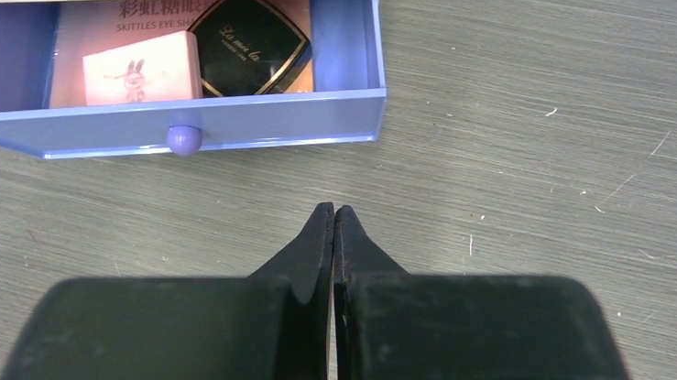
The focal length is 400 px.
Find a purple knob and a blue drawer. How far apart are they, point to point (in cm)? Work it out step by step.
Purple knob: pixel (184, 136), depth: about 20.8 cm
Blue drawer: pixel (6, 118), depth: about 18.4 cm
Difference across the image: about 7.5 cm
Depth difference = 20.8 - 18.4 = 2.4 cm
Distance = sqrt(difference across the image^2 + depth difference^2) = sqrt(7.5^2 + 2.4^2) = 7.9 cm
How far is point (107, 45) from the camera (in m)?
0.26
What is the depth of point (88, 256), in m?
0.33
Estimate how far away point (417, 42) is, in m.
0.36
